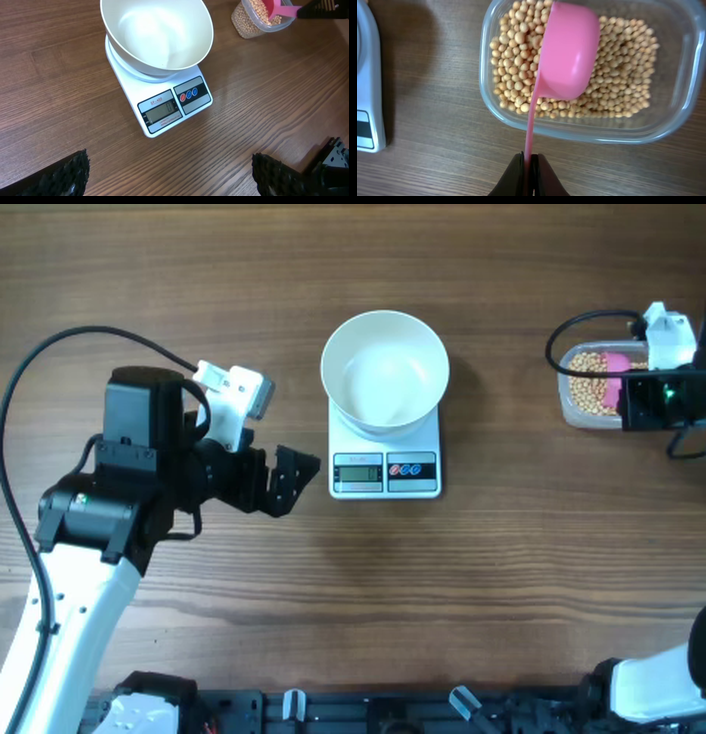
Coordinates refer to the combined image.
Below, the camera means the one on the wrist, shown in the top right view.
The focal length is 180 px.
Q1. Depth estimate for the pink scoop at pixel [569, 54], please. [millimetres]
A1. 106 millimetres.

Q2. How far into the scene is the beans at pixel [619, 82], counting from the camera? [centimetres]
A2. 16.2 centimetres.

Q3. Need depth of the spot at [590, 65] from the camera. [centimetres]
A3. 10.9 centimetres.

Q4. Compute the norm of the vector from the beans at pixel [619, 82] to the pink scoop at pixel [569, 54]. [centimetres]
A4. 8.2 centimetres.

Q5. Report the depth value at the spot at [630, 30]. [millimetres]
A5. 155 millimetres.

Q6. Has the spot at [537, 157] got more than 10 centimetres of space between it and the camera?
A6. No.

